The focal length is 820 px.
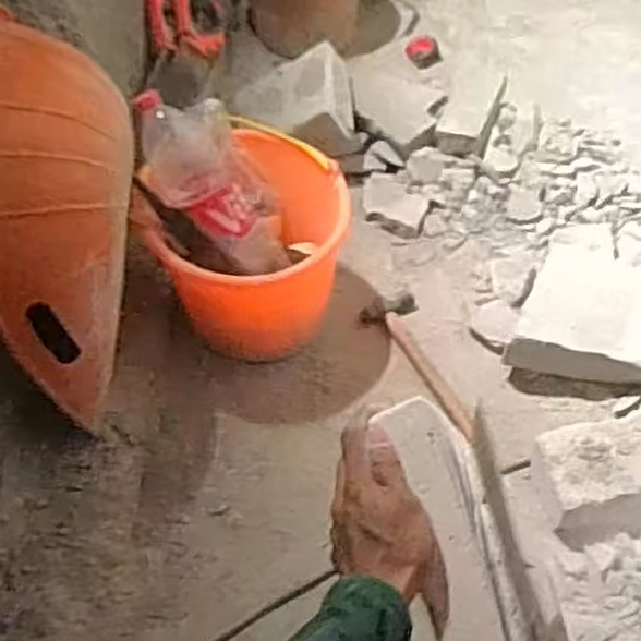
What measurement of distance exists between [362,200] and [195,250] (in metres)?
0.39

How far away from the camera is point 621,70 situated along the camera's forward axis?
1.74 m

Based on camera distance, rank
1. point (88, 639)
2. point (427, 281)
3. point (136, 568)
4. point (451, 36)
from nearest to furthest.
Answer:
point (88, 639)
point (136, 568)
point (427, 281)
point (451, 36)

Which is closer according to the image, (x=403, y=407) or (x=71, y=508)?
(x=403, y=407)

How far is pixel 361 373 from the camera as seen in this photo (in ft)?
4.08

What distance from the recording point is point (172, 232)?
116.2cm

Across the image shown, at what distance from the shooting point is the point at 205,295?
122.8cm

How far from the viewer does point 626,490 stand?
0.97m

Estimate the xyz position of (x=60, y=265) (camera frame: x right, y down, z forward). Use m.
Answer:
(-0.275, -0.051, 0.978)

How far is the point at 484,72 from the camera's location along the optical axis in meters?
1.71

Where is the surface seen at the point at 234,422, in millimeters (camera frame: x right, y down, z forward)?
(-117, 147, 1185)

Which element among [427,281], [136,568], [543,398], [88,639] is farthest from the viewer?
[427,281]

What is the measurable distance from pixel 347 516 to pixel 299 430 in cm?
60.3

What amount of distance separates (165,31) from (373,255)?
23.11 inches

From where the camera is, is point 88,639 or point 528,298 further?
point 528,298

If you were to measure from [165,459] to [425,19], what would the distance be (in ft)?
3.96

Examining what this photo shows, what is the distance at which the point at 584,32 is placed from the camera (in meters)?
1.83

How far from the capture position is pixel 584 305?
1201 millimetres

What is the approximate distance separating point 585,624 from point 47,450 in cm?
68.7

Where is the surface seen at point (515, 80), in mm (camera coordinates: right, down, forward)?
(395, -469, 1718)

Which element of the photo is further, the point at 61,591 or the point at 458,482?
the point at 61,591

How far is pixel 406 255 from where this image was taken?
4.564ft

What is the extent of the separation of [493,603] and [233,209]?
716 millimetres
